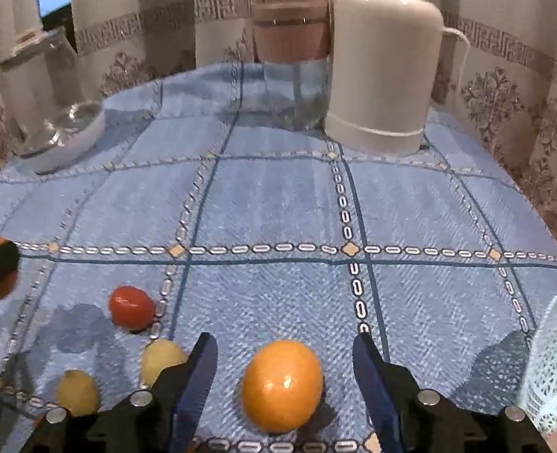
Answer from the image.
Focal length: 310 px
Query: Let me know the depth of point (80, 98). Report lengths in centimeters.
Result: 41.2 centimeters from the camera.
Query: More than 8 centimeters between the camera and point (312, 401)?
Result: yes
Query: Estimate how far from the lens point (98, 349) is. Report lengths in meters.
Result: I'd estimate 0.156 meters.
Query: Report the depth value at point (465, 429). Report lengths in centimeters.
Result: About 5.4 centimeters.
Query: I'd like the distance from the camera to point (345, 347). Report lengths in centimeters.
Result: That's 15.6 centimeters.
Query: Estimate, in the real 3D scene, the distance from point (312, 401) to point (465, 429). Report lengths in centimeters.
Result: ~7.5 centimeters
